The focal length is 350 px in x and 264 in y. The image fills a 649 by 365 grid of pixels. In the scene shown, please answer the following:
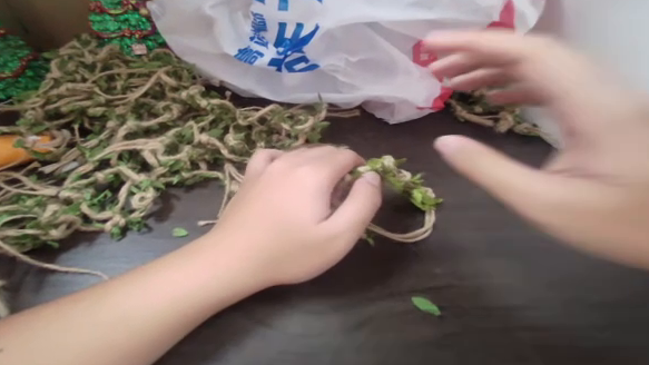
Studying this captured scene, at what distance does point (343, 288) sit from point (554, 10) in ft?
1.119

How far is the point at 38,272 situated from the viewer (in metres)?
0.223

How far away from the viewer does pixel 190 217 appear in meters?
0.267

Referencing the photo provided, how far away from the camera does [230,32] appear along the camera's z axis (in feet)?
0.847

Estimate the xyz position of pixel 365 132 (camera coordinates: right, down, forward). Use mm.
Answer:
(40, -66, 354)

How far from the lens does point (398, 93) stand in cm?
31.3

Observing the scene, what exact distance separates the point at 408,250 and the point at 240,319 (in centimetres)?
12.3

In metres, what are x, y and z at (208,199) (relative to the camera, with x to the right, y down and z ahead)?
(-0.093, 0.017, 0.278)

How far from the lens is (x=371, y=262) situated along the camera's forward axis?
256mm

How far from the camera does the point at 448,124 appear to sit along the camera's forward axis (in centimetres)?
37.6

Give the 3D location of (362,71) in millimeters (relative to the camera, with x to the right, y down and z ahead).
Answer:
(34, -130, 306)

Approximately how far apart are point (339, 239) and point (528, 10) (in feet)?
0.880

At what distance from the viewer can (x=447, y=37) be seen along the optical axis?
15.0 cm

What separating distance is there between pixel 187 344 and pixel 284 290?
64 millimetres

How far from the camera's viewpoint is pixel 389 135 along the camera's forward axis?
1.181 ft

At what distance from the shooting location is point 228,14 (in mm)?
254

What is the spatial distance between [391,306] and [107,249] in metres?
0.191
